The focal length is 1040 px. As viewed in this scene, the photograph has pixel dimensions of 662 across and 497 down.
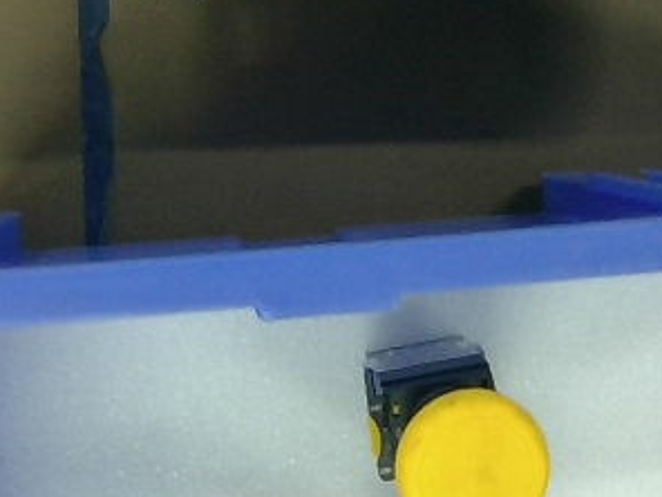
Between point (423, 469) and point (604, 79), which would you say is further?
point (604, 79)

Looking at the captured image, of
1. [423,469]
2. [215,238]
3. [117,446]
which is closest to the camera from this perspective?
[423,469]

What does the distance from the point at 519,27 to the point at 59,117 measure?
15.9 cm

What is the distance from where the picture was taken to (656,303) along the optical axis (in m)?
0.342

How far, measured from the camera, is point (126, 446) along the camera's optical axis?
0.332 m

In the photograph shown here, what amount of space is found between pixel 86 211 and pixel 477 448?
0.518ft

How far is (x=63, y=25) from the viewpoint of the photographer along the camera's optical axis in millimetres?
340

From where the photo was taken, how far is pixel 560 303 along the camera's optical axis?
33.9 cm

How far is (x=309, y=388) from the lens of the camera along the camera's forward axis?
0.335 metres

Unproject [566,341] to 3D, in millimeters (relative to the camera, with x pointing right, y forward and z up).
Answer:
(76, 341, -30)

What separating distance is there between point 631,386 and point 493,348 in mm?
48

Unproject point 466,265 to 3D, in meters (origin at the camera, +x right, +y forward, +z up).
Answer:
(0.029, 0.221, -0.003)

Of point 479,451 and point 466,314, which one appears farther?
point 466,314

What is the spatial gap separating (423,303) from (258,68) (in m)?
0.096

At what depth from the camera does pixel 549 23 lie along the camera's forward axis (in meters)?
0.354

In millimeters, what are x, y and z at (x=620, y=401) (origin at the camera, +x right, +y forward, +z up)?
(94, 345, -50)

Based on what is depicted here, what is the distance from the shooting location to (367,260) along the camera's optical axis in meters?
0.219

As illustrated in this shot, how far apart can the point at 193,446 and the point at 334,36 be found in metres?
0.142

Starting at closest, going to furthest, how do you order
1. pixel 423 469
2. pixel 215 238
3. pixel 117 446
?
1. pixel 423 469
2. pixel 117 446
3. pixel 215 238

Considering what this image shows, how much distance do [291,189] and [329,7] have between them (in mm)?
63

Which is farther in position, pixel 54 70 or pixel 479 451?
pixel 54 70

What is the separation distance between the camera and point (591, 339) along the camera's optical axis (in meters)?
0.341

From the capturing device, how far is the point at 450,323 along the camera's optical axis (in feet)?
1.103
